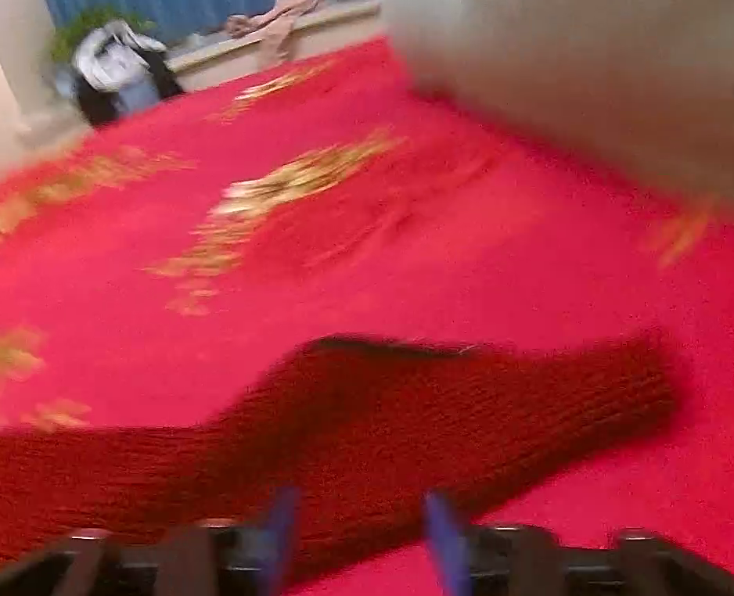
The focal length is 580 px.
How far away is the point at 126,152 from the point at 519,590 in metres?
1.10

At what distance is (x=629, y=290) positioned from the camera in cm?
35.5

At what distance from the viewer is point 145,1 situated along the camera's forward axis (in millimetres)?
2070

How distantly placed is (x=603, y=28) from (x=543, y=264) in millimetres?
181

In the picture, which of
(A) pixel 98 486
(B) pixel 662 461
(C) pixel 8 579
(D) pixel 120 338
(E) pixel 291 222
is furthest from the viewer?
(E) pixel 291 222

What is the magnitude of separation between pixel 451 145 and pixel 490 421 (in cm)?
42.1

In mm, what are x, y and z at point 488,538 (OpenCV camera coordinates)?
(21, 40, 92)

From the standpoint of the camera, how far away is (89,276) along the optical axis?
22.92 inches

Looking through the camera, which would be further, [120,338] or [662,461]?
[120,338]

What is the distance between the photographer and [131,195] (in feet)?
2.53

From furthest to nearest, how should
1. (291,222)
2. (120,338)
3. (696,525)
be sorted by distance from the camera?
(291,222) → (120,338) → (696,525)

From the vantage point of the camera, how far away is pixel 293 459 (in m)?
0.27

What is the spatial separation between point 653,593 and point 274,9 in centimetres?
192.6

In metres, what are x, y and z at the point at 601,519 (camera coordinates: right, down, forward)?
(0.102, 0.093, 0.226)

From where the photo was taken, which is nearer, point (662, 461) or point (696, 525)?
point (696, 525)

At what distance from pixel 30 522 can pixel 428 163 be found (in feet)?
1.59

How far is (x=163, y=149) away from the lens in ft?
3.05

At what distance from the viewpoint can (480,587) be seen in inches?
3.30

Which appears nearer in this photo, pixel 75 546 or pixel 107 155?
pixel 75 546

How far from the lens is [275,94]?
1.04 m

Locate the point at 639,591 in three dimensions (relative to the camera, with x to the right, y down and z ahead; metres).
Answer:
(0.038, 0.040, 0.068)

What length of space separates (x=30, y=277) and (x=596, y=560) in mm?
721

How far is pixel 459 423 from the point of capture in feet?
0.88
